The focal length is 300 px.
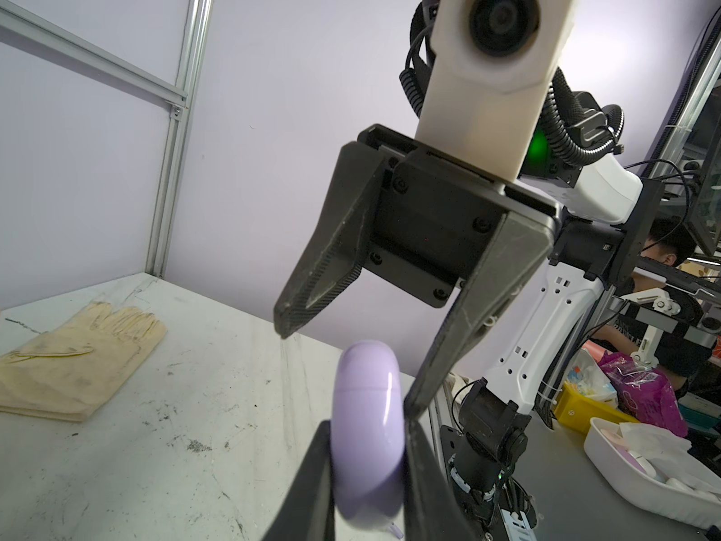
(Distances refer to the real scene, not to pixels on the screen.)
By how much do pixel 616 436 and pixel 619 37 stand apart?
767 millimetres

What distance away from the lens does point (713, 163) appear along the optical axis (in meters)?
0.46

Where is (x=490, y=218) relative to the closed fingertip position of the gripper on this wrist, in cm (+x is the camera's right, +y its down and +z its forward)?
(5.3, -7.0, 3.3)

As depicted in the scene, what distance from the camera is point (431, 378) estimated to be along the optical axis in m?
0.10

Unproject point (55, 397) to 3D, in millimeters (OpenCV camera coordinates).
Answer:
(-362, 141, 377)

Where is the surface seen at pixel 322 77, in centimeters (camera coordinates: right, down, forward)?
(-8.2, -39.6, 66.6)

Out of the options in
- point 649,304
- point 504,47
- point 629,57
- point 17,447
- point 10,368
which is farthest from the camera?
point 649,304

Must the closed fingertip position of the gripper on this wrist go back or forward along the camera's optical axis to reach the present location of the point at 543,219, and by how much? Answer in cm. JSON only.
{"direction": "forward", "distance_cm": 2.9}

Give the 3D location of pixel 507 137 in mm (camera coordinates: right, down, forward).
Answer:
(59, -50, 118)

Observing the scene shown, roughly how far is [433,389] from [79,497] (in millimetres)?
392

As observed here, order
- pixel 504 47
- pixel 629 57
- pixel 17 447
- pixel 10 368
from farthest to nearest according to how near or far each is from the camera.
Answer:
pixel 629 57 → pixel 10 368 → pixel 17 447 → pixel 504 47

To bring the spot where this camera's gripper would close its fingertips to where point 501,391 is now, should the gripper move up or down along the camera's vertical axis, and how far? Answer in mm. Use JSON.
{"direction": "down", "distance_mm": 106}

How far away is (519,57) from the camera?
0.09 meters

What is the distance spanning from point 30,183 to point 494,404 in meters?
0.76

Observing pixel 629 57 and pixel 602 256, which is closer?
pixel 602 256

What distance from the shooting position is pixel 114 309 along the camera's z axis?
572mm

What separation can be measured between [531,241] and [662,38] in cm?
82.0

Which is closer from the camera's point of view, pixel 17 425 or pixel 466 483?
pixel 17 425

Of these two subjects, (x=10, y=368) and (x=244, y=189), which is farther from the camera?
(x=244, y=189)

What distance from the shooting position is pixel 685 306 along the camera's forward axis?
0.62m

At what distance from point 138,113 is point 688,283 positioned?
1110mm

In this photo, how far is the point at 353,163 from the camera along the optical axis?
5.18 inches

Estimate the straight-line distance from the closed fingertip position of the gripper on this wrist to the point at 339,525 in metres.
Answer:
0.34

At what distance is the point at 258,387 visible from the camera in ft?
1.69

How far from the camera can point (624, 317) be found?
2.187ft

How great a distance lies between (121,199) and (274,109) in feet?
1.21

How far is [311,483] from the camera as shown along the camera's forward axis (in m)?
0.07
